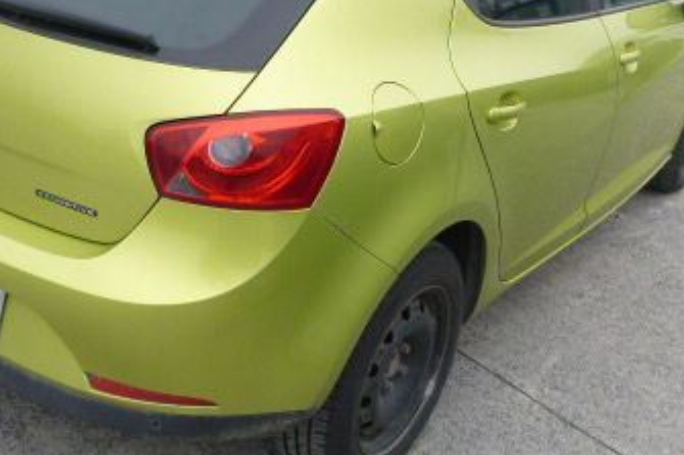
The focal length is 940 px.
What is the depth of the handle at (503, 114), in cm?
218.5
